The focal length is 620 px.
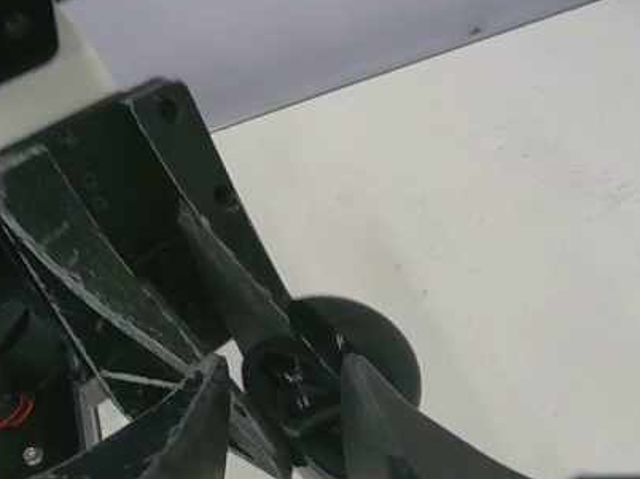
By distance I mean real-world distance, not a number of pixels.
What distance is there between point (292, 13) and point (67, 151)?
569mm

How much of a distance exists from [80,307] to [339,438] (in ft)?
0.315

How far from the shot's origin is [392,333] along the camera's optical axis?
0.165 meters

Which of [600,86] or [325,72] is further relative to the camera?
[325,72]

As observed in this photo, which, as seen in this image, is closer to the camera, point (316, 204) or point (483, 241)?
point (483, 241)

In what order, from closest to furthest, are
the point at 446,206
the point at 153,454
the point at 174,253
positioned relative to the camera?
the point at 153,454 → the point at 174,253 → the point at 446,206

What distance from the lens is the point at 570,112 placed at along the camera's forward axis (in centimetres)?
62.4

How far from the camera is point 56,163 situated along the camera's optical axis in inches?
7.15

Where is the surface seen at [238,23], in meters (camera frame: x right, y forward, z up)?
(-0.091, 0.699, 0.237)

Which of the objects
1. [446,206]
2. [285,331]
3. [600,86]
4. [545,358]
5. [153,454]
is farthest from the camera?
[600,86]

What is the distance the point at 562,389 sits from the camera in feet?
1.407

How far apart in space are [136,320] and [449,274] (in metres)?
0.366

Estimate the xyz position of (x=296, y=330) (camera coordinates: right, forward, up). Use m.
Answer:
(-0.007, 0.177, -0.026)

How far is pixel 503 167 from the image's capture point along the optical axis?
58.2cm

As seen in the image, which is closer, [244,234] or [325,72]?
[244,234]

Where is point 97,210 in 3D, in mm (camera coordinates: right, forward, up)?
(-73, 203, 9)

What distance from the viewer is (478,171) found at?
58.3cm

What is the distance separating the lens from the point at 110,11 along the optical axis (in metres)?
0.642

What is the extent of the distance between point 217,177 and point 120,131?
3.5 cm

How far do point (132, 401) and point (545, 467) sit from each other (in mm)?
294

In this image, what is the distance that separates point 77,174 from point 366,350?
0.358 feet

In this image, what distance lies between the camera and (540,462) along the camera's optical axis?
1.298 ft

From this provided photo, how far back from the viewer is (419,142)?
24.44 inches
